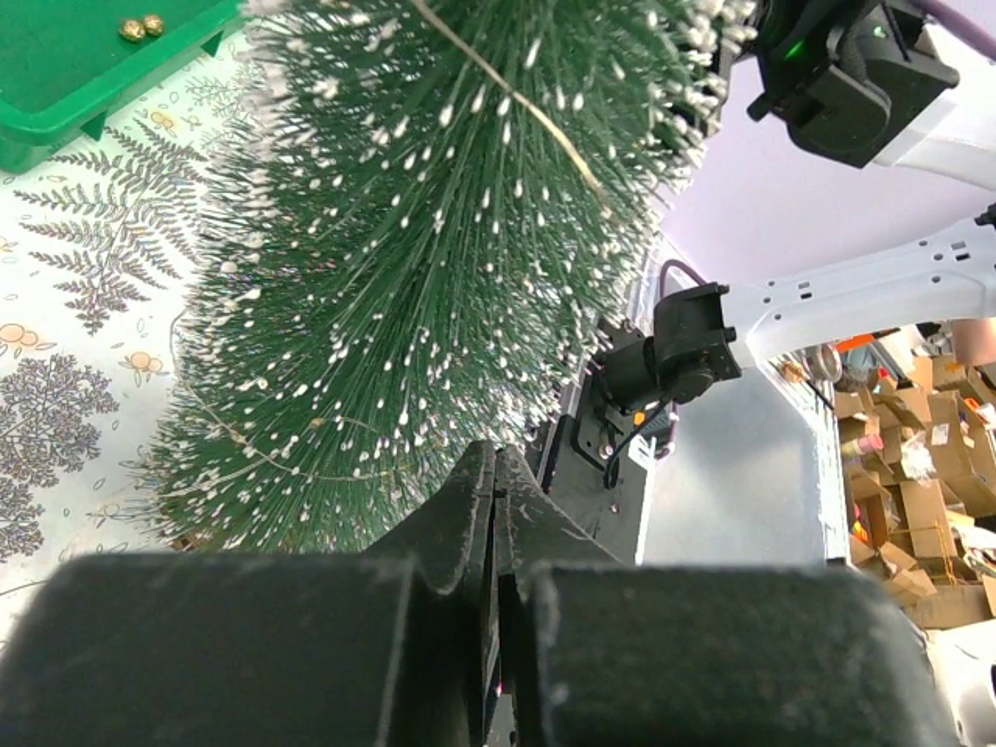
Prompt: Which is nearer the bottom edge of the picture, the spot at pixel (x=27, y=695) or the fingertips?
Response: The spot at pixel (x=27, y=695)

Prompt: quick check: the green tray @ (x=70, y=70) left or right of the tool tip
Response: left

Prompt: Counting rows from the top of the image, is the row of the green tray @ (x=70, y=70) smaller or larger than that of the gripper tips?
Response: Smaller

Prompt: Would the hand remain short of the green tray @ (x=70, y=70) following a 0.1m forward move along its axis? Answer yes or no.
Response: Yes

